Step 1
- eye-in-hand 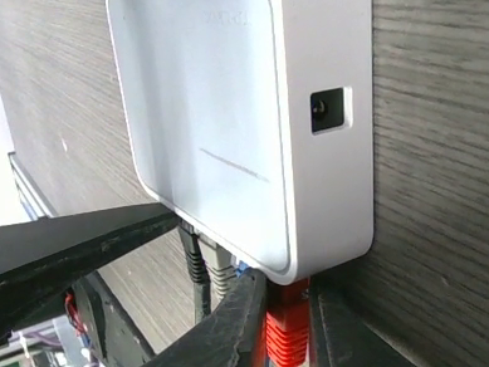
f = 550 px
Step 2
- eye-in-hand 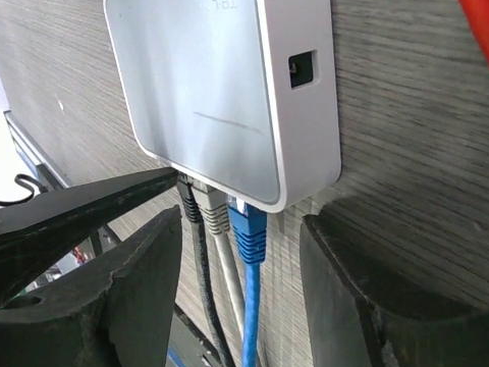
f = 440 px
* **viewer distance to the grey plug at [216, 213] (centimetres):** 18.2
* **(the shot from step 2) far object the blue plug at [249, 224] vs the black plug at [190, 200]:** black plug
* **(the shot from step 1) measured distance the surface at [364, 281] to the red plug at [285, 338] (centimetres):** 2.7
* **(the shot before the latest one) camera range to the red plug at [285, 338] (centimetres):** 14.2
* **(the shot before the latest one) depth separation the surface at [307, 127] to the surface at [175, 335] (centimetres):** 19.2
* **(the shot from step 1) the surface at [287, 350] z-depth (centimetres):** 14.4
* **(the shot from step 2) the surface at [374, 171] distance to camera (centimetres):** 12.0
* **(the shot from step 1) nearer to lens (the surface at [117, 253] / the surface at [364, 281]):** surface at [364, 281]
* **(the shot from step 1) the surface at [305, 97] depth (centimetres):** 10.6
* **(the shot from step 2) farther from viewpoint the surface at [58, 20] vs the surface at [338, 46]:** surface at [58, 20]
